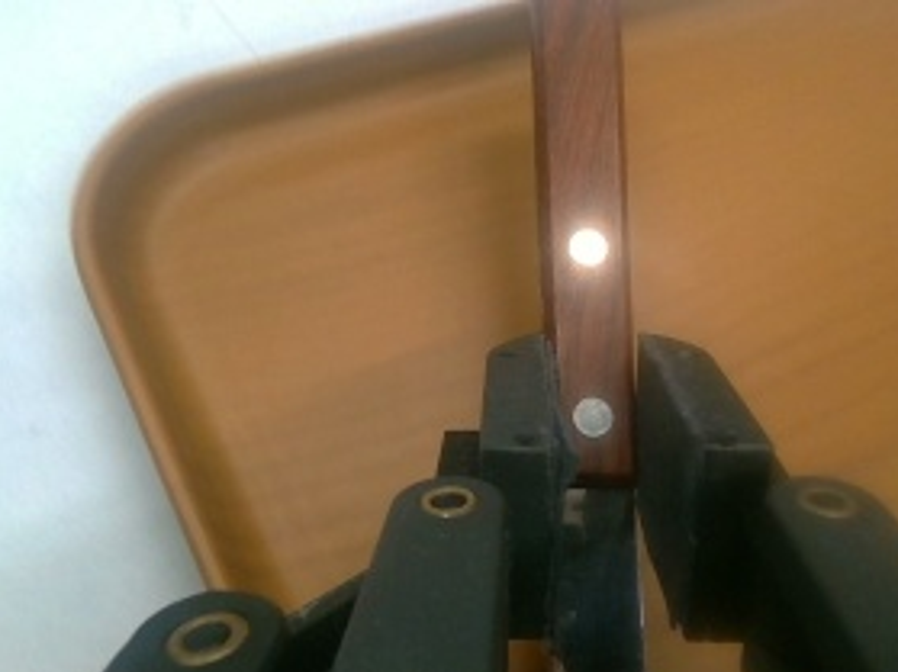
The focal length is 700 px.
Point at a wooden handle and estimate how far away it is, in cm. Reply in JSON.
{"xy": [600, 387], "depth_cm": 9.8}
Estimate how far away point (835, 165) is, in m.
0.171
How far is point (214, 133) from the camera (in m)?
0.134
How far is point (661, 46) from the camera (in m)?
0.174
